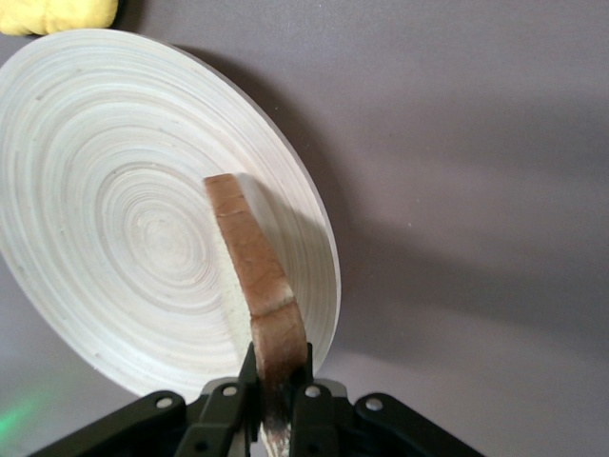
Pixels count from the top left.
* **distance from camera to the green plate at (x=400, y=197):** Green plate not found
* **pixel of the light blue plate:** Light blue plate not visible
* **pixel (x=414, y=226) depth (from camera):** 230 millimeters
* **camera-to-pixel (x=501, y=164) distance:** 200 millimeters
